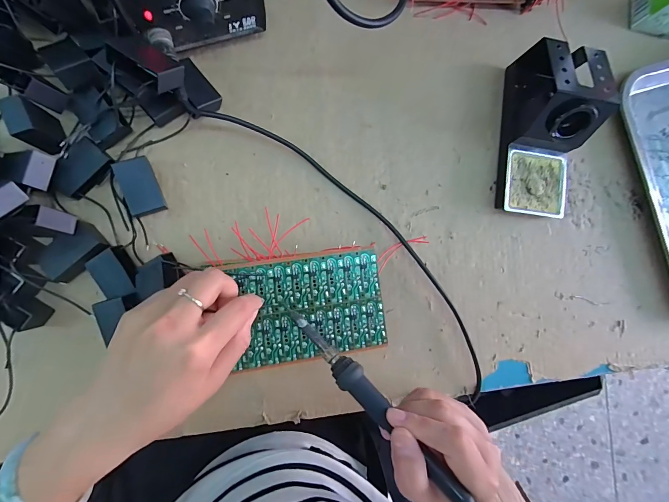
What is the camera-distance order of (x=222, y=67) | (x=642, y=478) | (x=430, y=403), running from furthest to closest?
(x=642, y=478) > (x=222, y=67) > (x=430, y=403)

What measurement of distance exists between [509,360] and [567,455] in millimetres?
1246

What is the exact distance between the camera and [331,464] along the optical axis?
14.12 inches

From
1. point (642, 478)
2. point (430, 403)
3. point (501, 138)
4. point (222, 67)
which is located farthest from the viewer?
point (642, 478)

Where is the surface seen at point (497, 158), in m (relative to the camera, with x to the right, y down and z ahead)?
(0.179, -0.102, 0.365)

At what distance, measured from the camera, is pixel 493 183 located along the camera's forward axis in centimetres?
36.5

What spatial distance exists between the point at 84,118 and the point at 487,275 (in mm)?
413

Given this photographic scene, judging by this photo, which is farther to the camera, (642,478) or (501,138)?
(642,478)

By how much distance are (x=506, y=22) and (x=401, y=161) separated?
0.666 feet

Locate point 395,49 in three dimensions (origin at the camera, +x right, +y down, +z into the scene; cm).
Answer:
(6.3, -21.0, 34.4)

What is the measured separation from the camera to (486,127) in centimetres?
36.7

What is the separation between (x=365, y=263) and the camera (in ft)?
1.019

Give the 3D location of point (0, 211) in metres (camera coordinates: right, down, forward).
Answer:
(-0.243, -0.028, 0.239)

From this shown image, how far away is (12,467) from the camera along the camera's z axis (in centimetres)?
21.3

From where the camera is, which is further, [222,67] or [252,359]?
[222,67]

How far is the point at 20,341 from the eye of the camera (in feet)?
0.933

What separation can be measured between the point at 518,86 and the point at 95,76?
15.97 inches

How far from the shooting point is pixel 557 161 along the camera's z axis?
359 mm

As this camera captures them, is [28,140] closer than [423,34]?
Yes

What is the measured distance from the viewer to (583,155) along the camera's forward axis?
1.251ft

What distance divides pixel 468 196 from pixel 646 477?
1.640m

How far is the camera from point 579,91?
0.299 metres

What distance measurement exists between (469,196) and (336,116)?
167 mm
